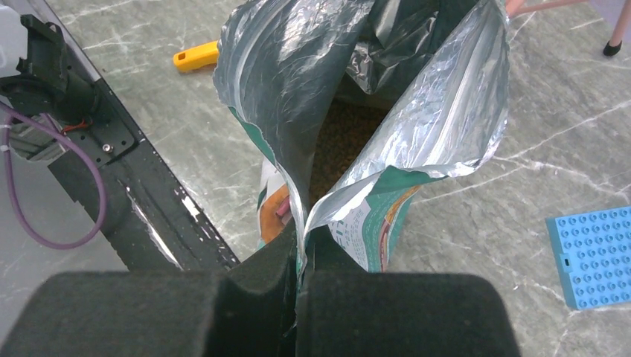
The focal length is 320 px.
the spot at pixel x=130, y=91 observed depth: 19 inches
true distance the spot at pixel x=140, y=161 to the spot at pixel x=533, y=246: 23 inches
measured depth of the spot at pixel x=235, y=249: 17 inches
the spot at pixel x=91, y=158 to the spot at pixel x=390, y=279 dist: 21 inches
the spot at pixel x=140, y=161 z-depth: 18 inches
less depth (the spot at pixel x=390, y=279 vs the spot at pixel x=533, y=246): the spot at pixel x=390, y=279
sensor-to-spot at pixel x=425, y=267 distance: 18 inches
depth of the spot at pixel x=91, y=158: 17 inches
